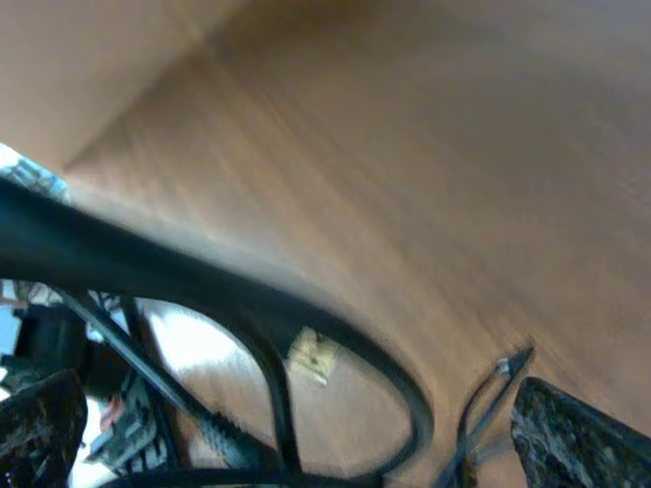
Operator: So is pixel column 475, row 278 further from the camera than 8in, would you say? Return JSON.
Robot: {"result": true}
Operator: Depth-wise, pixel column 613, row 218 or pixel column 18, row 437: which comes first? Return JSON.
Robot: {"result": "pixel column 18, row 437"}
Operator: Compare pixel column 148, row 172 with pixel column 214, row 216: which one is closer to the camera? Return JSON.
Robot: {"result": "pixel column 214, row 216"}
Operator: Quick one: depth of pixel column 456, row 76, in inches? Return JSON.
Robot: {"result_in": 21.4}
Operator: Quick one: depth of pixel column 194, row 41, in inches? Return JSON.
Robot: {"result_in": 33.4}
